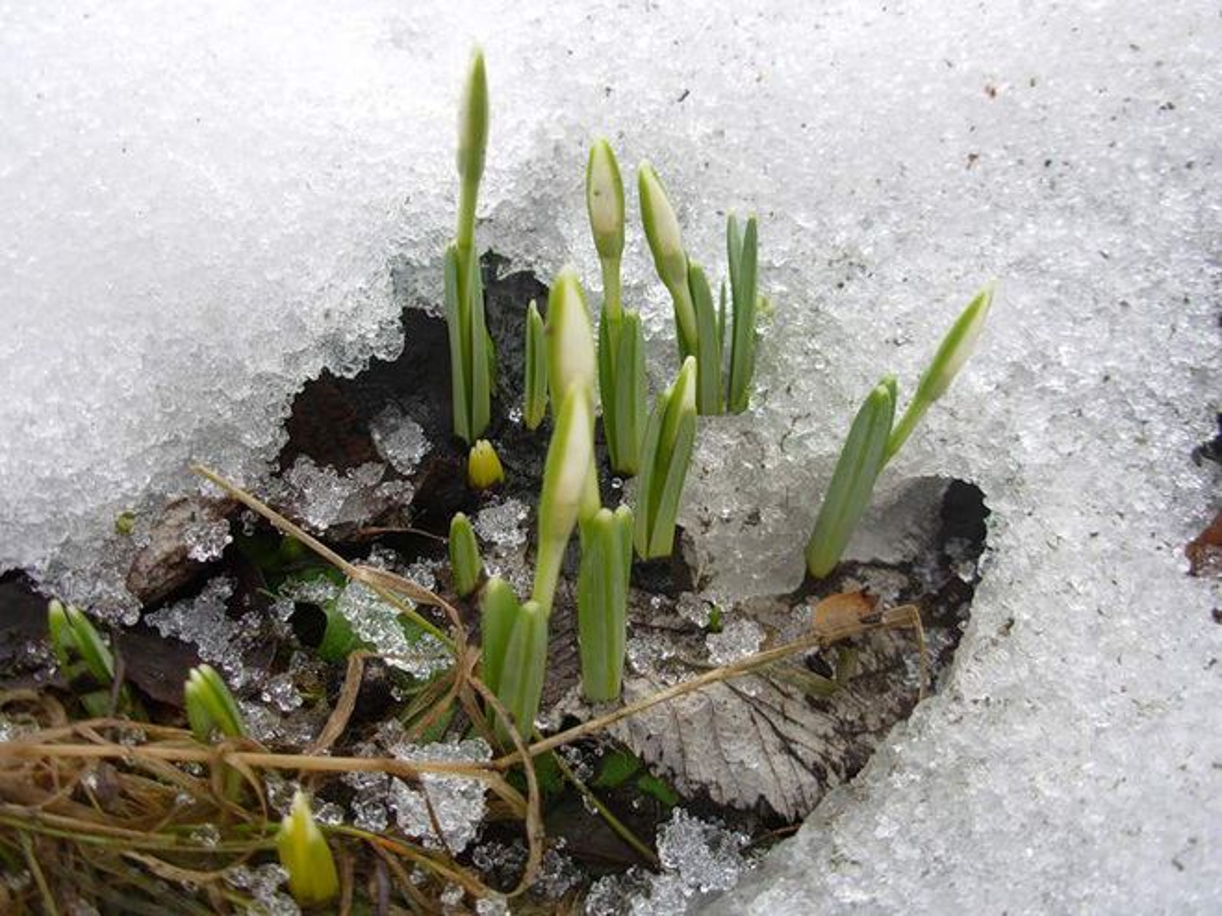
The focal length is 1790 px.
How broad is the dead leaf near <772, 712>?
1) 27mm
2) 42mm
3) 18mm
2) 42mm
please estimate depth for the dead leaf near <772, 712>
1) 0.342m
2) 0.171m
1) 0.342m
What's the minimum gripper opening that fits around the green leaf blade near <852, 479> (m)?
0.008m
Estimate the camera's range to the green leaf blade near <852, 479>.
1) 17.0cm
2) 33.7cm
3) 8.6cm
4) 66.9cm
2) 33.7cm
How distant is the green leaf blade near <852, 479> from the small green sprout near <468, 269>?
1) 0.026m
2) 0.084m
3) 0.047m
2) 0.084m
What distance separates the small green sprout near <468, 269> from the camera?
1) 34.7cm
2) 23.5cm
1) 34.7cm
